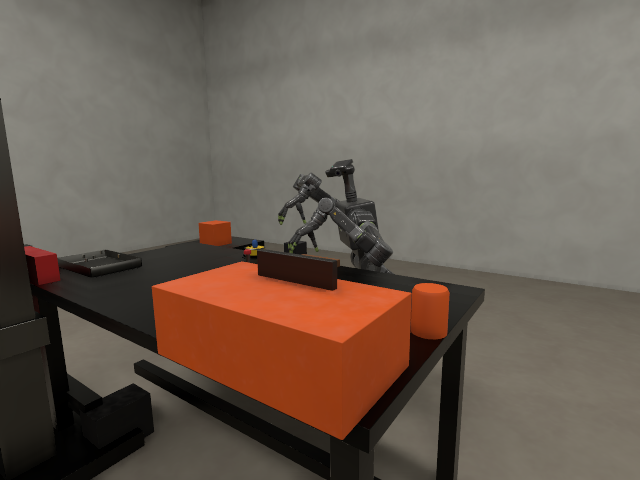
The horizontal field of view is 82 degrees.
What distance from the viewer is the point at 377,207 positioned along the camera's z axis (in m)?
5.521

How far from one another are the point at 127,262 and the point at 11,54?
4.954 meters

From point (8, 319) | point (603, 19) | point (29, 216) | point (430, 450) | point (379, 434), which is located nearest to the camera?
point (379, 434)

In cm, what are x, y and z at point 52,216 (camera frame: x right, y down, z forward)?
(-382.8, -33.6, 531.0)

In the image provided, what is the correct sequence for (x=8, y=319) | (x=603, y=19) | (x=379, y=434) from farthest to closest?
(x=603, y=19) → (x=8, y=319) → (x=379, y=434)

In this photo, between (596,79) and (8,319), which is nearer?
(8,319)

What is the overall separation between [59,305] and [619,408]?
2798 millimetres

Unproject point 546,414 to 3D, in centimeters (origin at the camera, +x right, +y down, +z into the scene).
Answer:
(122.1, 94.1, 200.0)

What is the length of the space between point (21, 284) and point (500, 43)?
4.969 meters

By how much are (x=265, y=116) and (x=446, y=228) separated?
11.960 ft

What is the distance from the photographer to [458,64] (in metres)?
4.585

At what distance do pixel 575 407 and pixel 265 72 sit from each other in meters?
6.174

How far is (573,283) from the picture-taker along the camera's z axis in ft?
13.951

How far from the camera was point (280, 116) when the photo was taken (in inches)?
247.81

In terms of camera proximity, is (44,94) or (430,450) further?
(44,94)

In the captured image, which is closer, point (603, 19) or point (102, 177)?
point (603, 19)

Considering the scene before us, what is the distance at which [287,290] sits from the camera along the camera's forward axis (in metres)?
0.866

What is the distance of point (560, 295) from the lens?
386.9 cm

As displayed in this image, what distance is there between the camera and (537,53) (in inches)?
161.76

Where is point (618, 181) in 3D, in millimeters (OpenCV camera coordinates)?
(3123, -612, 3882)

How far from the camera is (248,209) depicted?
278.82 inches

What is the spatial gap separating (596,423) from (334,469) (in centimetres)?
186.9

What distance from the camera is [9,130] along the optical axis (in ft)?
15.820
